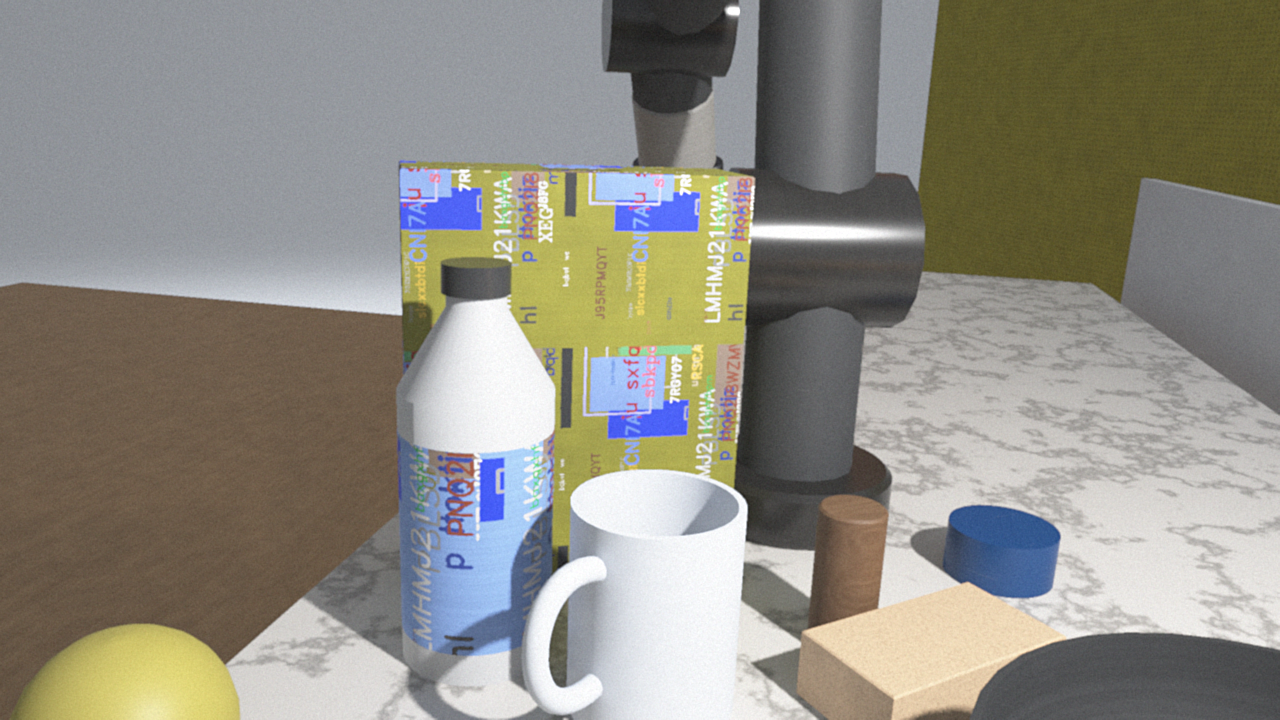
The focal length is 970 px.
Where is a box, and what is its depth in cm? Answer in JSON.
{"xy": [915, 656], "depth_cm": 40.5}
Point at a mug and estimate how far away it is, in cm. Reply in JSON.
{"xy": [644, 601], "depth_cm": 37.2}
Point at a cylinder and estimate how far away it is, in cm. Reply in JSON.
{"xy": [1001, 551], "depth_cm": 52.0}
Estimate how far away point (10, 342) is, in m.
4.281
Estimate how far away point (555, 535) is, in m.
0.518
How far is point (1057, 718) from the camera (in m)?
0.335
